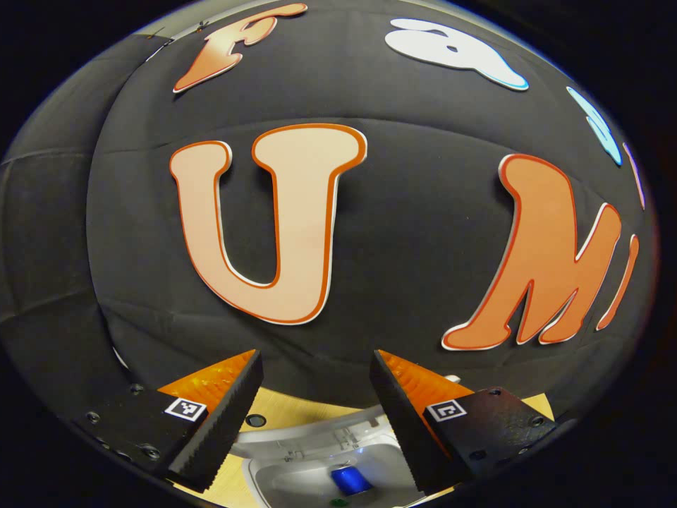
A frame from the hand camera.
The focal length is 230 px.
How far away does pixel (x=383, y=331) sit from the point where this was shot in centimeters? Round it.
26 cm

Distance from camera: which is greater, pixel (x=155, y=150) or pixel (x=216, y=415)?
pixel (x=155, y=150)

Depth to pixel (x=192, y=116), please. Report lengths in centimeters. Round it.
20 cm

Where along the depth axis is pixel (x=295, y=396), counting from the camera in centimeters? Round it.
36 cm

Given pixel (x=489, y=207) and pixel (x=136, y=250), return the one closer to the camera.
pixel (x=489, y=207)

